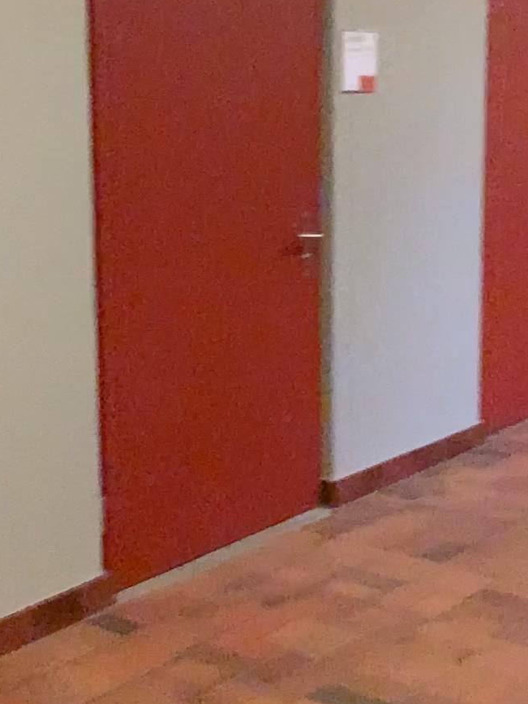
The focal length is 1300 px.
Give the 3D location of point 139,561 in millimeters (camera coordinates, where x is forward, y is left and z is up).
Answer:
(4023, 381, -644)

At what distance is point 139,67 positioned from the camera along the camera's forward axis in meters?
3.81

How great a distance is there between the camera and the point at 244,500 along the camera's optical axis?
175 inches

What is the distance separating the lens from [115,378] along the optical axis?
12.6 feet

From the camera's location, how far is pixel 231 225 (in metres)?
4.26

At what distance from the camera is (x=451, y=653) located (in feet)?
11.4

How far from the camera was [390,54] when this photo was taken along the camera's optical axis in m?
4.82

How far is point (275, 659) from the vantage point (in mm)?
3461

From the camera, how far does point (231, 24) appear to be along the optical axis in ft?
13.5

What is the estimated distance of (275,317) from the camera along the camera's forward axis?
4517mm
